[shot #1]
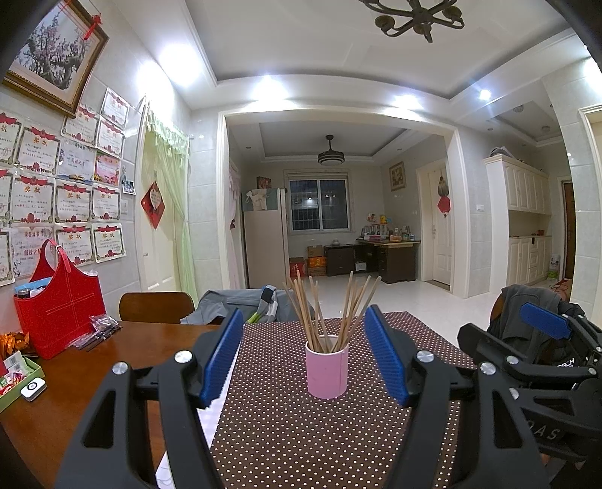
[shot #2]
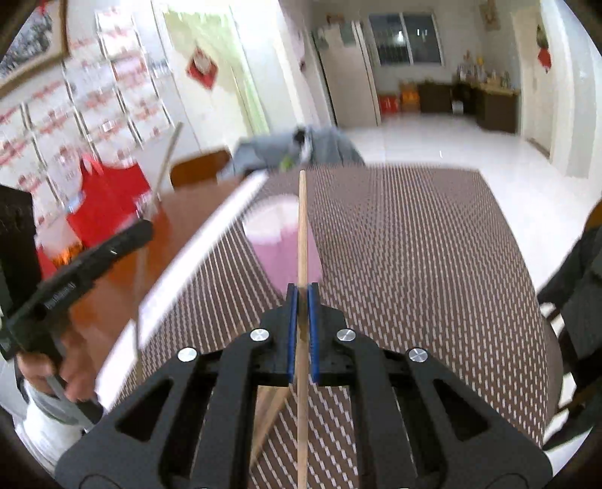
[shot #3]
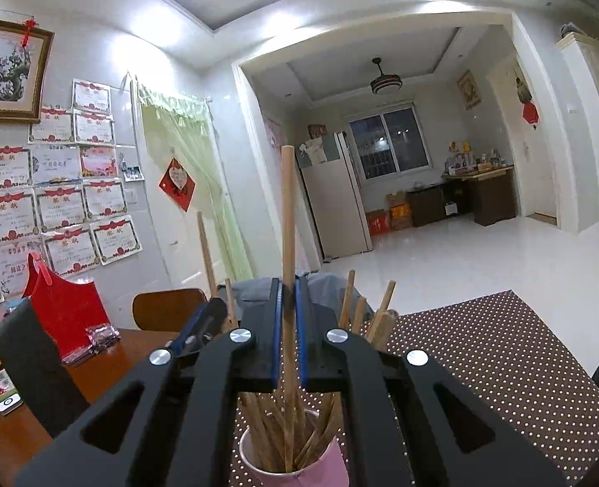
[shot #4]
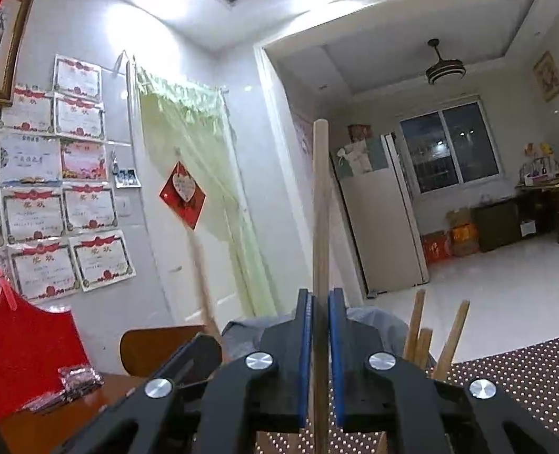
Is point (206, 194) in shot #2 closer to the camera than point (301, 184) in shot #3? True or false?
true
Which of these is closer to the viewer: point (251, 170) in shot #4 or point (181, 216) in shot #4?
point (181, 216) in shot #4
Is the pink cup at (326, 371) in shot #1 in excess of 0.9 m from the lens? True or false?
false
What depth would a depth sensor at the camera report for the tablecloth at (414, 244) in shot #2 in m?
roughly 0.33 m
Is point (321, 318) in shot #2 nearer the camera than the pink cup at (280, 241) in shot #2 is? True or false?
true
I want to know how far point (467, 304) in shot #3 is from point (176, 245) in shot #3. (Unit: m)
roughly 1.62 m
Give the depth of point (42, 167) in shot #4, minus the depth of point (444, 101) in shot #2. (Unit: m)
-2.01 m
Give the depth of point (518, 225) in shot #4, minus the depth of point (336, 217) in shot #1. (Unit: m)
-1.61 m
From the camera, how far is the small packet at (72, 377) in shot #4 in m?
roughly 0.67 m
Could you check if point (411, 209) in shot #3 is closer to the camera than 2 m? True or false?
false
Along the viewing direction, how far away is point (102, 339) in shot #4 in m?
roughly 1.05 m
